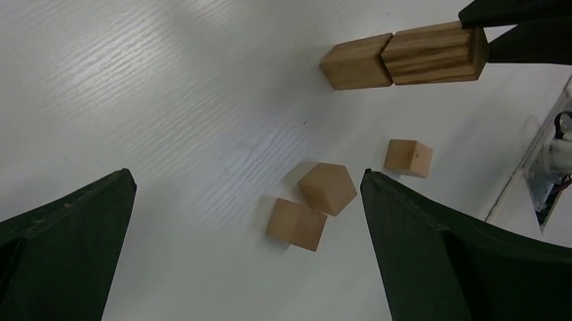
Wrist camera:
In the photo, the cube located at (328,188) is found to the right of the gripper.
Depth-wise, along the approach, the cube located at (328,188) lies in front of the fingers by 7.6 cm.
